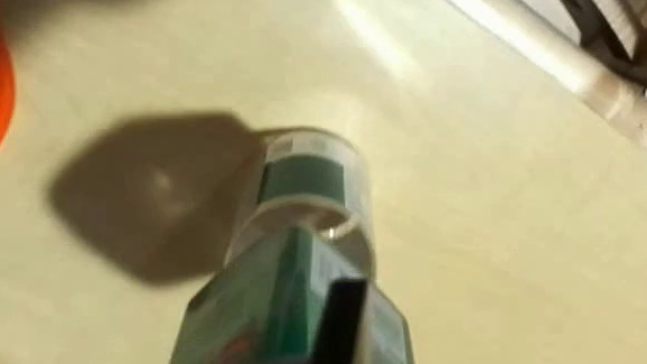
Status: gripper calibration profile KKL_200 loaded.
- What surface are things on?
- They are on a smooth, cream-colored surface.
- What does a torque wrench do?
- It tightens a fastener to a set torque.
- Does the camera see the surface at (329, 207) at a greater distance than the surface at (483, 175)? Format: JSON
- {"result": false}
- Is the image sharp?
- No, it's rather blurry.
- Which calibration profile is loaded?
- The loaded calibration profile is KKL_200.
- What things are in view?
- A green and white box-like object, a cylinder with a green label, a pale bar, and part of something orange.
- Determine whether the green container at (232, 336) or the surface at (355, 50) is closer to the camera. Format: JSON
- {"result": "green container at (232, 336)"}
